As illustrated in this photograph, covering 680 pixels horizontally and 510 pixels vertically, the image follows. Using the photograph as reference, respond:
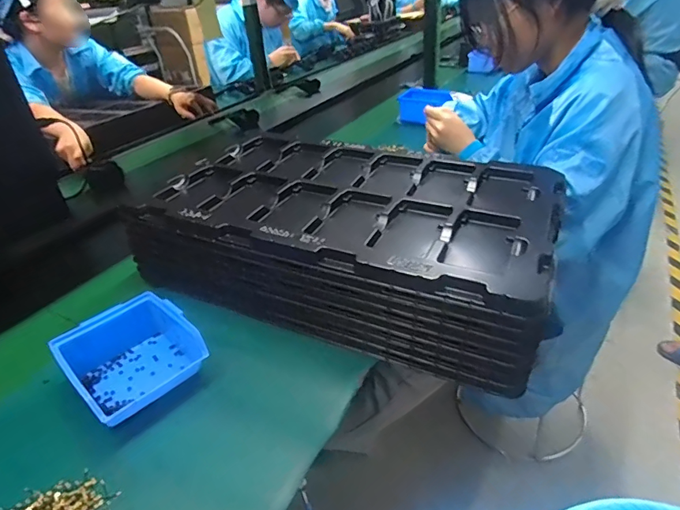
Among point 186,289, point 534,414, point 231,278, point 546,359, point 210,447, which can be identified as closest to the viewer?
point 210,447

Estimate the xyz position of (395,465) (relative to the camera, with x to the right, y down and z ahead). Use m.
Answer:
(0.148, 0.556, 1.182)

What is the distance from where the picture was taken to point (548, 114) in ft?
2.40

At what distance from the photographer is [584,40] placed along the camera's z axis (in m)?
0.71

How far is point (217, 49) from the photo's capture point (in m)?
1.88

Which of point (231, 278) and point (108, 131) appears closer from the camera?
point (231, 278)

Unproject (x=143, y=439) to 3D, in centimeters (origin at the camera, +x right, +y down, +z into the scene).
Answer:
(-20.3, 19.0, 46.1)

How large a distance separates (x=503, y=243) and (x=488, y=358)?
139 mm

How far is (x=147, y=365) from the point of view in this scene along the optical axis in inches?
20.93

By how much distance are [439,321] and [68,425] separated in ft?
1.33

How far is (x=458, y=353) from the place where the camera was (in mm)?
484

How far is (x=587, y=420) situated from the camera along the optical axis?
120.3cm

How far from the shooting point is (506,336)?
1.465 ft

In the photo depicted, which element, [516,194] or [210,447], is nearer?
[210,447]

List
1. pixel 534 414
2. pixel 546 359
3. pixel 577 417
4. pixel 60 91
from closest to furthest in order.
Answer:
pixel 546 359 < pixel 534 414 < pixel 577 417 < pixel 60 91

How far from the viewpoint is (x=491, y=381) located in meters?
0.48

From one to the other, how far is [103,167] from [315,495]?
0.95 m

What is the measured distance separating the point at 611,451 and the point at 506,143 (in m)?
0.84

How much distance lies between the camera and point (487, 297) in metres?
0.44

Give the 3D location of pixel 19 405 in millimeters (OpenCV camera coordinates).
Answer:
(-357, 168, 497)

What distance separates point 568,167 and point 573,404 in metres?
0.83

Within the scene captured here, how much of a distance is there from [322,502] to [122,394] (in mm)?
783

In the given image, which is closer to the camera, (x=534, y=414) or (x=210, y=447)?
(x=210, y=447)
